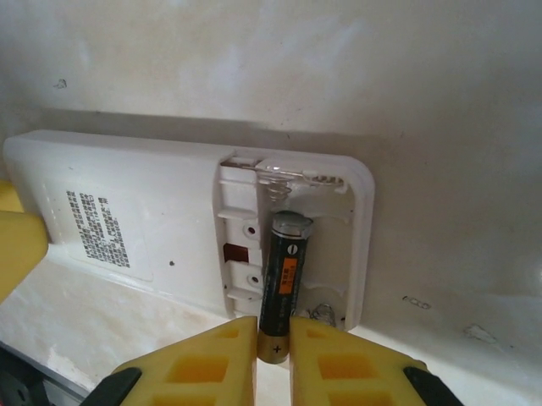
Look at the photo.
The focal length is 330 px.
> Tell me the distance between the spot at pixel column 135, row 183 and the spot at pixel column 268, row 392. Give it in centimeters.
approximately 9.3 cm
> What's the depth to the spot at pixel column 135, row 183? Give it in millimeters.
approximately 93 mm
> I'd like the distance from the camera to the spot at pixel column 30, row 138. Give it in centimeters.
approximately 11.3 cm
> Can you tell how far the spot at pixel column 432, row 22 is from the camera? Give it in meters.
approximately 0.067 m
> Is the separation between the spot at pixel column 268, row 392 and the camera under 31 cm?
yes
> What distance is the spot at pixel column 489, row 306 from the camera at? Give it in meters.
approximately 0.081 m
